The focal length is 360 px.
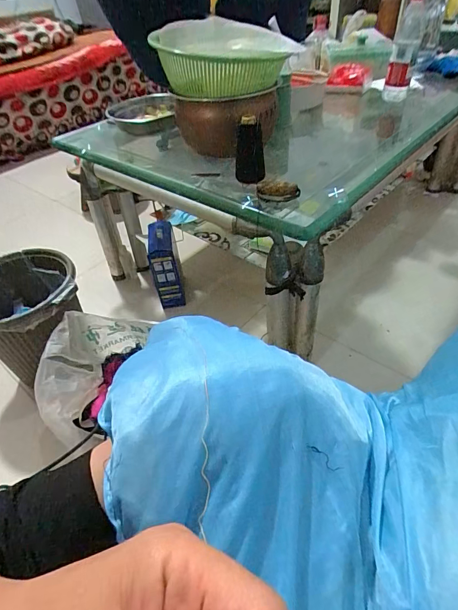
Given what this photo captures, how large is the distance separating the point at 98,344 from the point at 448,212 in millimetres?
1270

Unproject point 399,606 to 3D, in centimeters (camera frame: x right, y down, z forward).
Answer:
(13.0, 23.1, 27.6)

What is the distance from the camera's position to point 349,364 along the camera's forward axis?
886 millimetres

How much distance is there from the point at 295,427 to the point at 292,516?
6.7 cm

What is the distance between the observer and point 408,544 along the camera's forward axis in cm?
30.0

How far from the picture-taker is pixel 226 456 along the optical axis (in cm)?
28.3

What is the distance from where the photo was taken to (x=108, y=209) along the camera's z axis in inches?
45.53

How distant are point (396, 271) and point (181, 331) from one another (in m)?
0.92

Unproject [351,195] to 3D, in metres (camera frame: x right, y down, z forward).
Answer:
(0.210, -0.188, 0.623)

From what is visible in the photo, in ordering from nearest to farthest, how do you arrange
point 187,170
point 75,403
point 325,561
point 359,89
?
point 325,561 < point 75,403 < point 187,170 < point 359,89

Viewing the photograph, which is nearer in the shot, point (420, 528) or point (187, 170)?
point (420, 528)

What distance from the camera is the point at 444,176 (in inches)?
54.80

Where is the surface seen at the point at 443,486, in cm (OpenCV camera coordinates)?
(19.1, 16.2, 32.3)

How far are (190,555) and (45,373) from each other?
622 millimetres

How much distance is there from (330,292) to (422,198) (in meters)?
0.76

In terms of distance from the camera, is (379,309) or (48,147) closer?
(379,309)

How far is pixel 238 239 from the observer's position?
38.34 inches

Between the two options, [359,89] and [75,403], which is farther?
[359,89]

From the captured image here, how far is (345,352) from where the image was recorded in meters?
0.91

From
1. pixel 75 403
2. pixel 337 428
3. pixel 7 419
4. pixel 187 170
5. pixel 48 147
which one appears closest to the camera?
pixel 337 428

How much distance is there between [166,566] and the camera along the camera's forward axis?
0.417 feet

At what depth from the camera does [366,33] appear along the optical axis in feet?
3.57

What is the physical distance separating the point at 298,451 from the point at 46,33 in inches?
104.84
